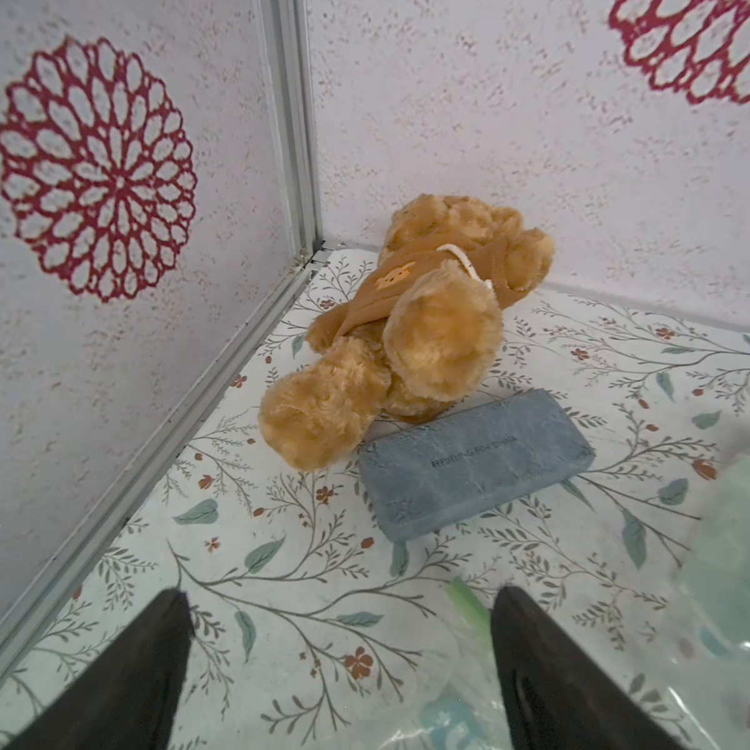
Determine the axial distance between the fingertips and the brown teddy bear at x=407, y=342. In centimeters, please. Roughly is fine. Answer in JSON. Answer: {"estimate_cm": 13}
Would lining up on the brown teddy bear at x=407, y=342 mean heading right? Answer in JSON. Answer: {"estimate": true}
